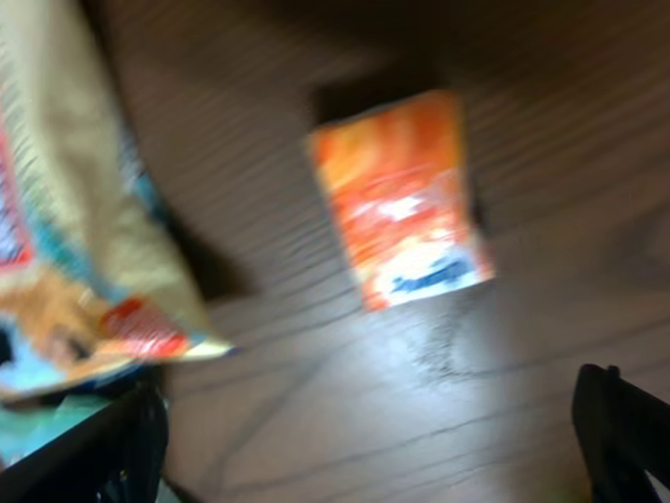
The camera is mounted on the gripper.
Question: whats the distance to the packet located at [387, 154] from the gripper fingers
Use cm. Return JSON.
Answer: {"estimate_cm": 9.1}

